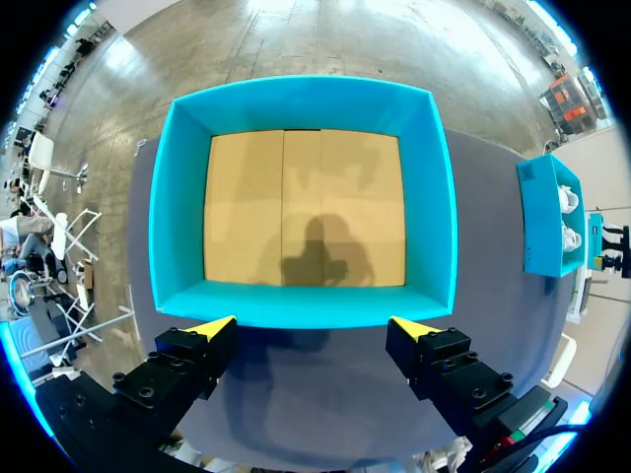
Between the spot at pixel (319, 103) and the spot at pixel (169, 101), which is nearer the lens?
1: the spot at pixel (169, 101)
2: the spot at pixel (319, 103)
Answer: 2
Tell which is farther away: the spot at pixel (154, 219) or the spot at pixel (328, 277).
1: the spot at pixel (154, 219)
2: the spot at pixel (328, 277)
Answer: 2
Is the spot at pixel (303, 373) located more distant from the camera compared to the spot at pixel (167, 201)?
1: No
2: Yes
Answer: 2
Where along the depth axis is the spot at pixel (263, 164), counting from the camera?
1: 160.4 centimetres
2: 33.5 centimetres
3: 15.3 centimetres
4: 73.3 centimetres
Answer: 2
